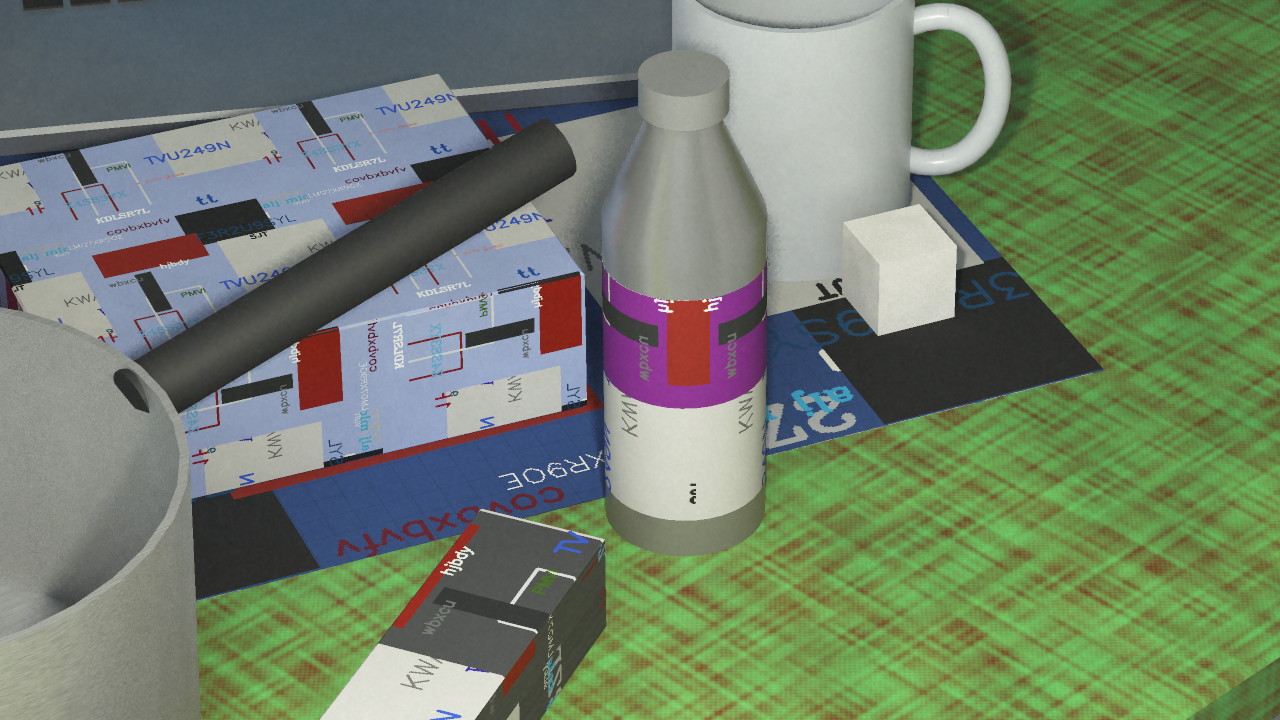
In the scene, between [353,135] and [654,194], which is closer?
[654,194]

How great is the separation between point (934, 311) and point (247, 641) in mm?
305

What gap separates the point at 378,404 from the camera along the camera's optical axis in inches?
65.97

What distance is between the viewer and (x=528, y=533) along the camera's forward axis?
158.6 centimetres

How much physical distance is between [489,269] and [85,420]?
18.2 centimetres

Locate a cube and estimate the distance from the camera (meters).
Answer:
[899, 269], 1.735 meters

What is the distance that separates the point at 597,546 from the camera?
158.0 centimetres

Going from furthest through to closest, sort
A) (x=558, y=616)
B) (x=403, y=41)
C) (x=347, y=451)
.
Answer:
(x=403, y=41)
(x=347, y=451)
(x=558, y=616)

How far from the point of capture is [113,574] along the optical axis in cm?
159.0

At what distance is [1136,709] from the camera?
156.6cm

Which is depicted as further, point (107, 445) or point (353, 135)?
point (353, 135)

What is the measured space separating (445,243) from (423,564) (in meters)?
0.124

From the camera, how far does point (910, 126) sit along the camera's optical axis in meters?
1.783

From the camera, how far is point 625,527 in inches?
64.66

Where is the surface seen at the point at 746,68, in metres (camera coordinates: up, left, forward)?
(0.105, -0.039, 1.731)

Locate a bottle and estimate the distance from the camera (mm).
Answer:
(684, 320), 1583 mm

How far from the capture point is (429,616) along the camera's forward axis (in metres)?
1.549

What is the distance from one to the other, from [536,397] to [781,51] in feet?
0.505

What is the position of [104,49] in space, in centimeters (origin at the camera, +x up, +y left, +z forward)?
(12.3, 21.3, 189.9)
